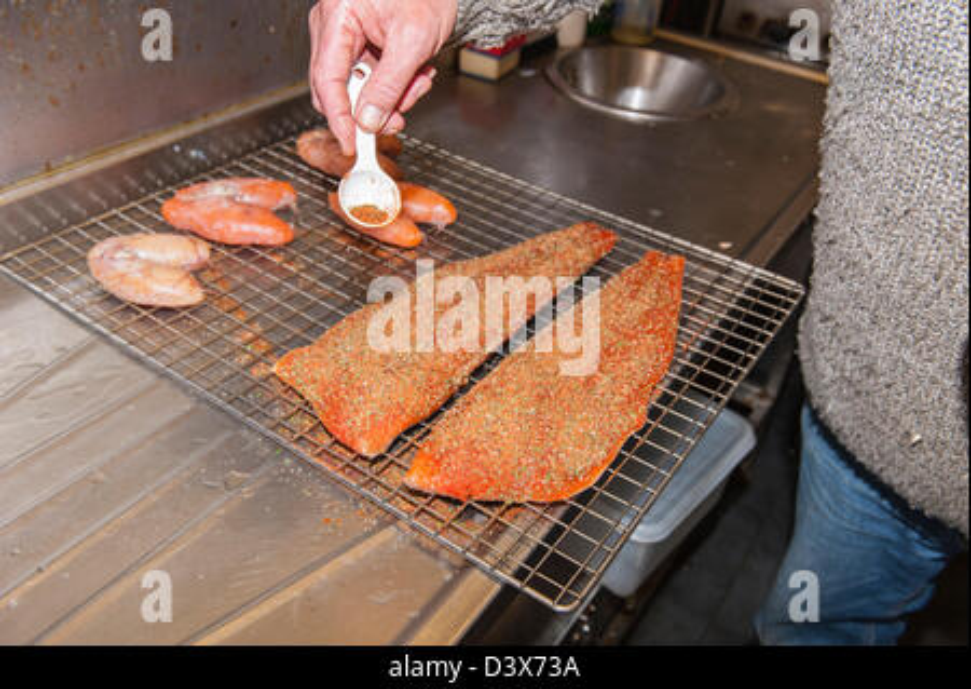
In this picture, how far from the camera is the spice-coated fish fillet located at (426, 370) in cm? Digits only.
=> 78.1
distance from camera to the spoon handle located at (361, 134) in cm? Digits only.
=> 83.4
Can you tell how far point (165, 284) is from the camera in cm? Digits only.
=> 80.9
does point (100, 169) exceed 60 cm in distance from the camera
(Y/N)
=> Y
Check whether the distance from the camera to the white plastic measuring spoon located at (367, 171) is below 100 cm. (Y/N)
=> Y
